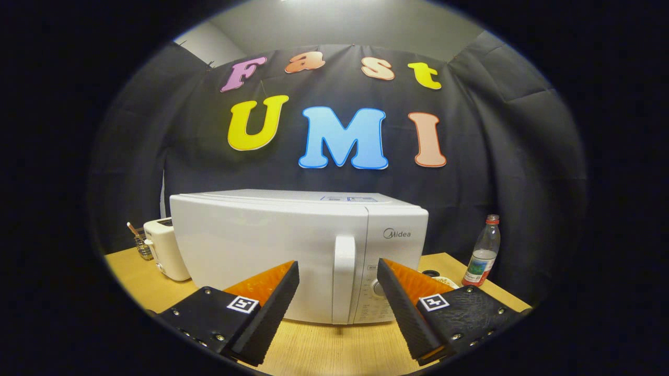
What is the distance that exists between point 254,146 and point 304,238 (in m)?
0.624

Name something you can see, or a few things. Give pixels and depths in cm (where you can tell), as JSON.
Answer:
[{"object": "wooden table", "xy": [334, 347]}, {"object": "white microwave", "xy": [272, 245], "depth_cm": 17.4}, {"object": "upright white door handle", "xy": [343, 279]}, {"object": "round knob", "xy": [377, 288]}, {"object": "small wire holder", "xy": [142, 245]}, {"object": "white dish", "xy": [445, 281]}]

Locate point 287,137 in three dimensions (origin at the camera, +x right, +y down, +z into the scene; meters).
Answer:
(-0.205, -0.261, 0.626)

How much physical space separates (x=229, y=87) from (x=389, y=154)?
989 mm

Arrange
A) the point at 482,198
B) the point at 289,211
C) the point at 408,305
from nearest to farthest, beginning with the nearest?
1. the point at 408,305
2. the point at 289,211
3. the point at 482,198

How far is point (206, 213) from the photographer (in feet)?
0.569

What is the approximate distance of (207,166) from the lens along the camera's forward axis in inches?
24.44

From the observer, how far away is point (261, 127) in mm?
632

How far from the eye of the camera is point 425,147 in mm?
626

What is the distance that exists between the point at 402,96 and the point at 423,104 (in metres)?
0.111

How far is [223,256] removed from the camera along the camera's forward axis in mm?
179

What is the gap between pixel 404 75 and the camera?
0.651 metres

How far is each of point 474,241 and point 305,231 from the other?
0.819 m

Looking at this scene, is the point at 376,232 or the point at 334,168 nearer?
the point at 376,232

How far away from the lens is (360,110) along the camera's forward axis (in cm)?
62.8

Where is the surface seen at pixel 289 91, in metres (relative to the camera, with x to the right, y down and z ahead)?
(-0.235, -0.558, 0.638)

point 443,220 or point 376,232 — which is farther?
point 443,220

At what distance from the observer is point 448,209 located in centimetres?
60.9
